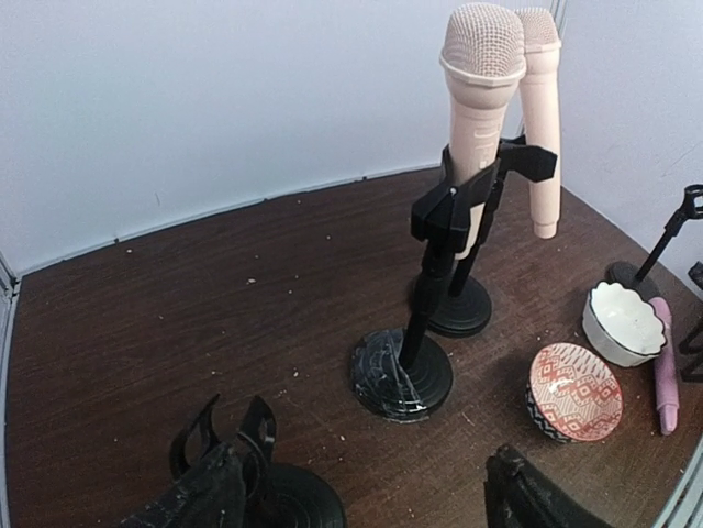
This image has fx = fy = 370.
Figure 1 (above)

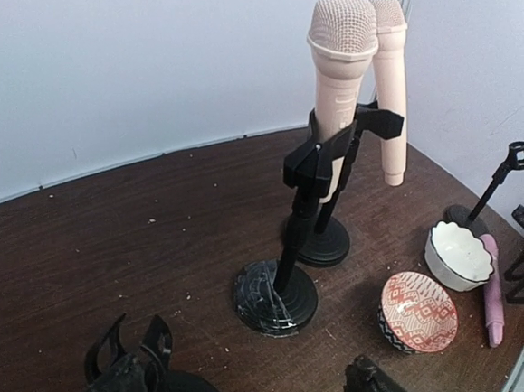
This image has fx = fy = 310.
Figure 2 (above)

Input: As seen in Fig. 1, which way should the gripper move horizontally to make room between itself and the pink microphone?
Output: Left.
